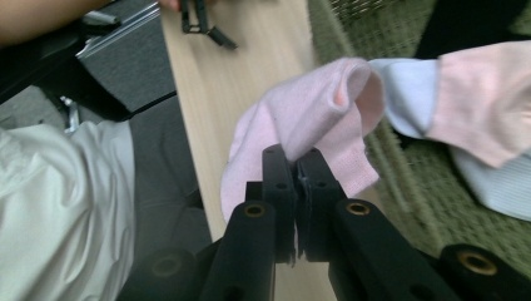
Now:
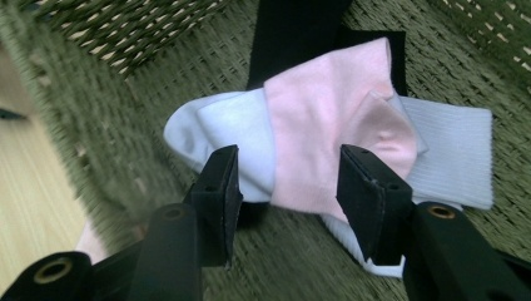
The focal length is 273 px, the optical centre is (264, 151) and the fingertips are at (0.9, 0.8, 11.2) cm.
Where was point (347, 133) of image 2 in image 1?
[505, 97]
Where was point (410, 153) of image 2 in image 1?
out of view
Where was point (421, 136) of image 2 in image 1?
out of view
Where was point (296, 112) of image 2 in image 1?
[462, 79]
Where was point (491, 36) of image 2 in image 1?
out of view
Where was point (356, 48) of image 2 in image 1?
[527, 42]
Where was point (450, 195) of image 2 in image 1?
out of view
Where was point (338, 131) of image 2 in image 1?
[497, 96]
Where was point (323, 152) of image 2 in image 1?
[481, 108]
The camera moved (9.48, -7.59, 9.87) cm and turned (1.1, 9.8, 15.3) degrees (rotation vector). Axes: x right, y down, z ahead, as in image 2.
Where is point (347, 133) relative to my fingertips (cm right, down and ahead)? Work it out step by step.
Match in image 1: (505, 97)
Lens distortion: small
Corrected for the turn = (505, 97) rotated by (-1.1, -9.8, -15.3) degrees = (413, 60)
Shift in y = 60 - 133 = -73 px
Pixels from centre = 60 - 151 = -91 px
Depth = (focal length * move down - pixels from centre * move ahead) / shift = (273 * (-7.59) - (-91) * 9.87) / (-73) = (-2072.07 - (-898.17)) / (-73) = -1173.9 / (-73) = 16.1 cm
Right of the camera = (x - centre x) * depth / focal length = (347 - 264) * 16.1 / 273 = 4.9 cm
Down from the camera = (y - centre y) * depth / focal length = (133 - 151) * 16.1 / 273 = -1.1 cm
From the fingertips = (right, down, depth) - fingertips = (4.9, -1.1, 16.1) - (0.9, 0.8, 11.2) = (4.0, -1.9, 4.9) cm
Between the fingers? no
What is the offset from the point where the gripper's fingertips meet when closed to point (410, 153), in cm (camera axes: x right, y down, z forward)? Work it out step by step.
Match in image 1: out of view, so can't triangulate
Depth by eye ≈ 16.4 cm
Right of the camera = (x - centre x) * depth / focal length = (410 - 264) * 16.4 / 273 = 8.8 cm
Down from the camera = (y - centre y) * depth / focal length = (153 - 151) * 16.4 / 273 = 0.1 cm
From the fingertips = (right, down, depth) - fingertips = (8.8, 0.1, 16.4) - (0.9, 0.8, 11.2) = (7.9, -0.7, 5.2) cm
Between the fingers? no
